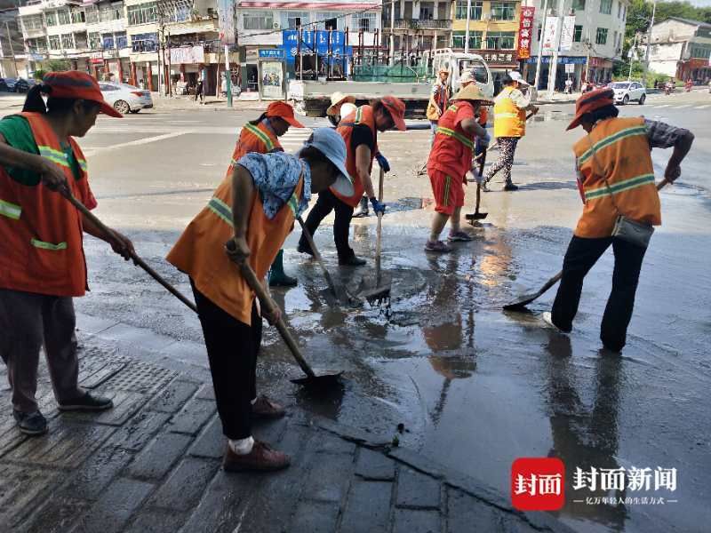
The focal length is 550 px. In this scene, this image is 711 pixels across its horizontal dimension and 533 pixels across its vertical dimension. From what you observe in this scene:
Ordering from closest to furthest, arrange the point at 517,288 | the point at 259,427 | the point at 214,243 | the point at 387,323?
the point at 214,243
the point at 259,427
the point at 387,323
the point at 517,288

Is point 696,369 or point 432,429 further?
point 696,369

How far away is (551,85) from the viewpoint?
38.2 metres

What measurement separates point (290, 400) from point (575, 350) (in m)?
1.98

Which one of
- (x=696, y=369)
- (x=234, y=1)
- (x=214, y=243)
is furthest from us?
(x=234, y=1)

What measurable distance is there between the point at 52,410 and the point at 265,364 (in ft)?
3.92

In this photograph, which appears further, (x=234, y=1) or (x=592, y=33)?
(x=592, y=33)

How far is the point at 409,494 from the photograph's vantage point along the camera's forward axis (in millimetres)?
2338

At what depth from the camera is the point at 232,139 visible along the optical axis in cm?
1516

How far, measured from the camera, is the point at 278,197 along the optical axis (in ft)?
7.25

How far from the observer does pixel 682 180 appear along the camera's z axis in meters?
9.92

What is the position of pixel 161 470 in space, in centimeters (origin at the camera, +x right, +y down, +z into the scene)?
(-86, 90, 246)

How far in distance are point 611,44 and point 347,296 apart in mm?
58824

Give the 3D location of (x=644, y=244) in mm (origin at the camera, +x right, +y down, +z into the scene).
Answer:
(1803, -136, 3457)

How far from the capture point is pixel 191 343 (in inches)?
150

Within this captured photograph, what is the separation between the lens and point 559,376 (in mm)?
3422

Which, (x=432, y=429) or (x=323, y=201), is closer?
(x=432, y=429)

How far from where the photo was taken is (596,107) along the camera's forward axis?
3.51 meters

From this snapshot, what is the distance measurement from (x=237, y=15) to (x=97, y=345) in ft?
128

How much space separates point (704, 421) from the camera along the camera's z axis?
2.93 meters

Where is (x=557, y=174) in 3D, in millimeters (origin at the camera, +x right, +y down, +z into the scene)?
(3864, -1758, 10602)

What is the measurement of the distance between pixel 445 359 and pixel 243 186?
2051mm

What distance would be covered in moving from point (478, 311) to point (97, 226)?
9.47 feet
